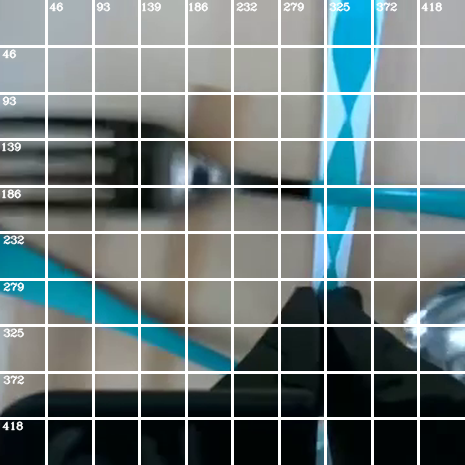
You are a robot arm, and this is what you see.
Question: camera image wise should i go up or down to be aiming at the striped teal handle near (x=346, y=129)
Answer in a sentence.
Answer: In image space, the end effector points at the striped teal handle near (x=346, y=129) after moving up.

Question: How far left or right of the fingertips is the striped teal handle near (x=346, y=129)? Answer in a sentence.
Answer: The side-to-side move that centers the gripper on the striped teal handle near (x=346, y=129) is 0.5 cm to the right.

